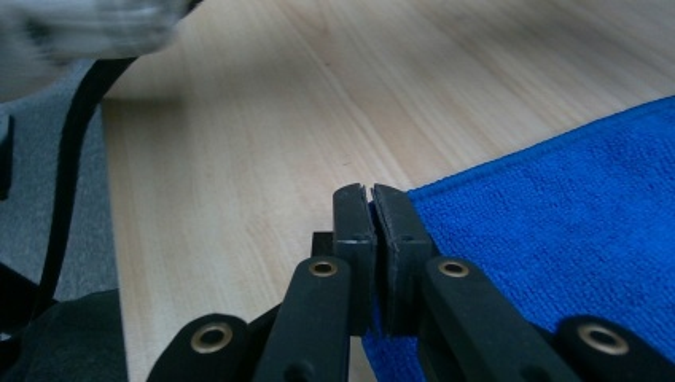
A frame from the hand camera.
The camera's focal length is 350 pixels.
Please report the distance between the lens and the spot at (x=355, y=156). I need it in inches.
Approximately 5.9 inches.
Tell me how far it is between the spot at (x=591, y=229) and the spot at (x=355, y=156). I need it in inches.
Approximately 3.7 inches.
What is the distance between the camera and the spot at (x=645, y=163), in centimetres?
Approximately 13.6 centimetres.
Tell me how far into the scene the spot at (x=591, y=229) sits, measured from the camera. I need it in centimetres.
Approximately 12.4 centimetres.
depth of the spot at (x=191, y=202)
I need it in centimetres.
Approximately 14.6 centimetres.
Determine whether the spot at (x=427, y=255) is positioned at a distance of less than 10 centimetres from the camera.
Yes.
